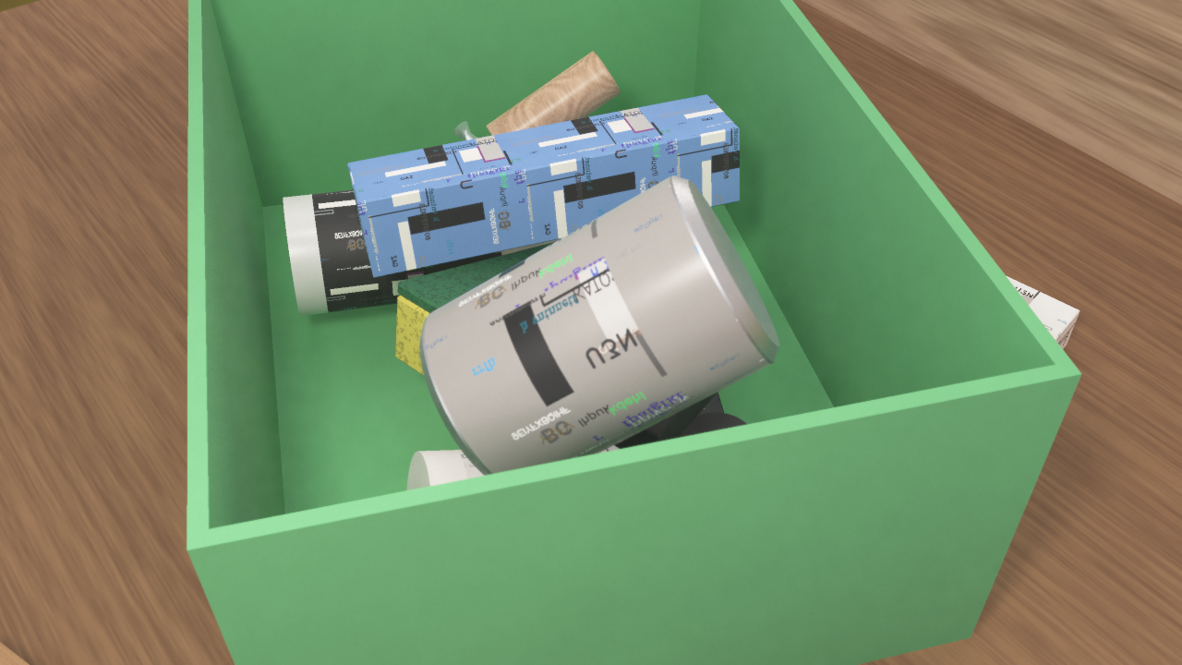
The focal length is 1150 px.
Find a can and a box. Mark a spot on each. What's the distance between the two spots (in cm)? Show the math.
Can: at (597, 334), depth ≈ 37.6 cm
Box: at (536, 181), depth ≈ 54.2 cm
Offset in the image plane ≈ 7.7 cm
Depth offset = 54.2 - 37.6 = 16.6 cm
Total distance = √(offset in the image plane² + depth offset²) = √(7.7² + 16.6²) = 18.3 cm
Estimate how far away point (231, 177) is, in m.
0.586
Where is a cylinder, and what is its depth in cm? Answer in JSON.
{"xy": [561, 98], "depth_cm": 60.6}
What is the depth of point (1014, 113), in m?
0.896
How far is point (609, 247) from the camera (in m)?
0.382
